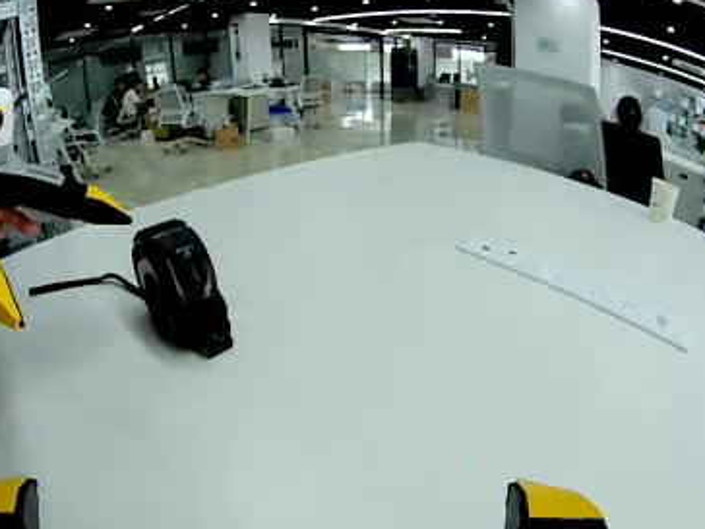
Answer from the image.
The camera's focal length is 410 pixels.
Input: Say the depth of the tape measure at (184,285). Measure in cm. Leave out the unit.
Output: 27.4
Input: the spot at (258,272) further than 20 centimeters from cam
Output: Yes
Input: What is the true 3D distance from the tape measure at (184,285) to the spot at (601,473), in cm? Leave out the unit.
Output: 31.0
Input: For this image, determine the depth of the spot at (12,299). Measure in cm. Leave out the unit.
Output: 16.4
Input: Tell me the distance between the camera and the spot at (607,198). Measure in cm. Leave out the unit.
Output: 75.3
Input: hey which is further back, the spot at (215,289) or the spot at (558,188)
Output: spot at (558,188)
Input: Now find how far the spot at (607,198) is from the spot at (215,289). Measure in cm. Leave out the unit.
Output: 81.7
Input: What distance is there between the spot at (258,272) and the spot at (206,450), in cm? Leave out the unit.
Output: 21.4
